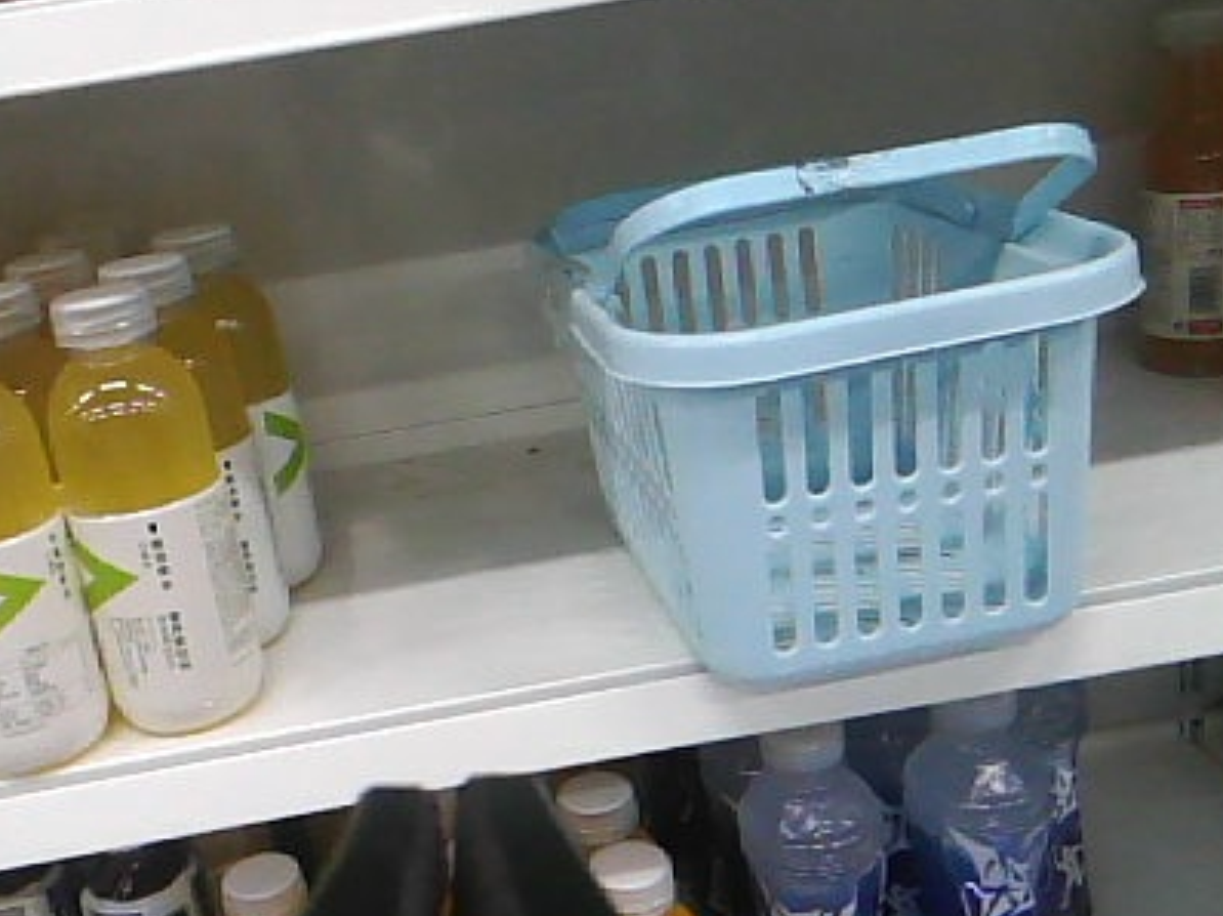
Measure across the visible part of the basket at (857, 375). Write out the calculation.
Physical size ≈ 19.6 cm
Opposite edges: (821, 160), (906, 660)
Size in the image = √((906 - 821)² + (660 - 160)²) = 507 px
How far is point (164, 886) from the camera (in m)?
0.760
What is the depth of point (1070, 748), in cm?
82.2
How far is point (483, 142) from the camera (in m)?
0.890
